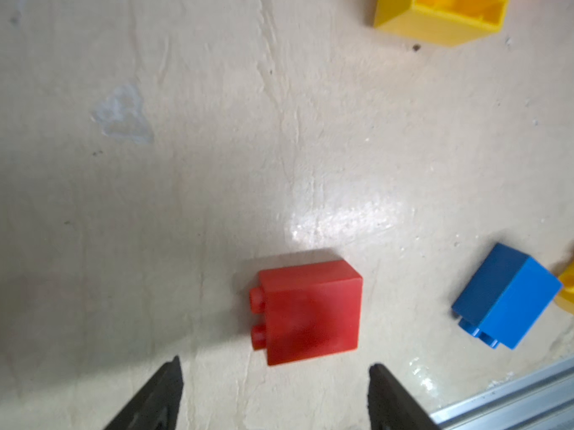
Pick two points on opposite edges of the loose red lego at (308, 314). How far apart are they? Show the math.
Physical size ≈ 3.5 cm
Edges: (301, 265), (314, 357)
Apparent size = √((314 − 301)² + (357 − 265)²) = 93 px
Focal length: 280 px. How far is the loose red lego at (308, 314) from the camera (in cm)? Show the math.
Depth = focal length × physical size ÷ apparent size = 280 × 3.5 ÷ 93 = 10.5 cm
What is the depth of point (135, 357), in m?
0.113
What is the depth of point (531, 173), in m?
0.133
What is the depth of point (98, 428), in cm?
11.8
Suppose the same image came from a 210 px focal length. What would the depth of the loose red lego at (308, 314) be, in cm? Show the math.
Depth = focal length × physical size ÷ apparent size = 210 × 3.5 ÷ 93 = 7.9 cm
